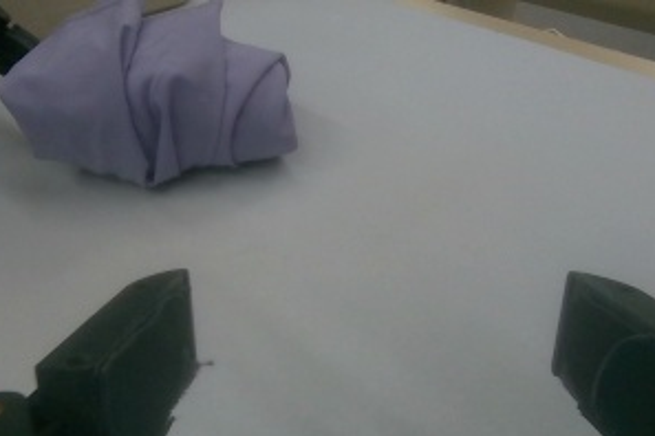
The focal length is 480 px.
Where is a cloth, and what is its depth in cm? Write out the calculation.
Position in the image: (144, 100)
Opposite edges: (16, 119), (283, 56)
Span in pixels = √((283 − 16)² + (119 − 56)²) = 274 px
Physical span ≈ 12.9 cm
Distance = focal length × physical span ÷ span in pixels = 480 × 12.9 ÷ 274 = 22.6 cm
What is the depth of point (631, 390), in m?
0.077
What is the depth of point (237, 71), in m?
0.234
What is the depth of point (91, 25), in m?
0.226
